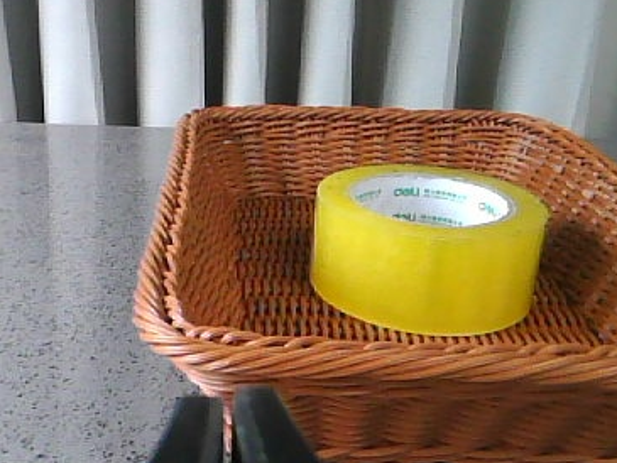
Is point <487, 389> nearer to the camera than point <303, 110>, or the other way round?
point <487, 389>
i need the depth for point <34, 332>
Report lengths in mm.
388
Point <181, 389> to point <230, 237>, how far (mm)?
139
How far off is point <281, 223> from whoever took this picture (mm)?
512
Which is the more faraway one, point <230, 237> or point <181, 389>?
point <230, 237>
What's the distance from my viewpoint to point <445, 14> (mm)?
743
